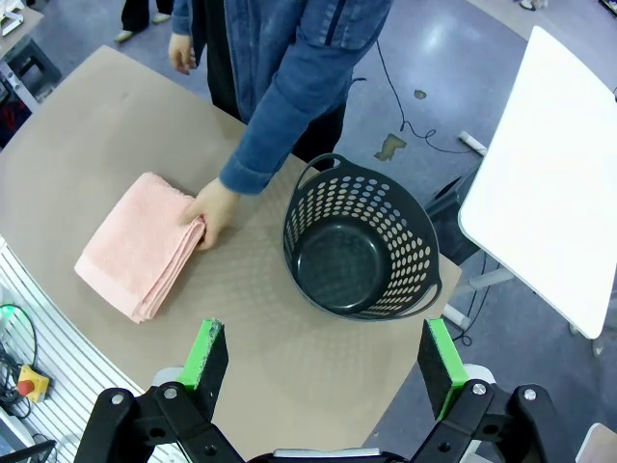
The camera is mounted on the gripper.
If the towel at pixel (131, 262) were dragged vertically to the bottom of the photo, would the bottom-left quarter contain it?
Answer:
Yes
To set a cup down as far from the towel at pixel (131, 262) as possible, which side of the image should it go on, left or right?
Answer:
Right
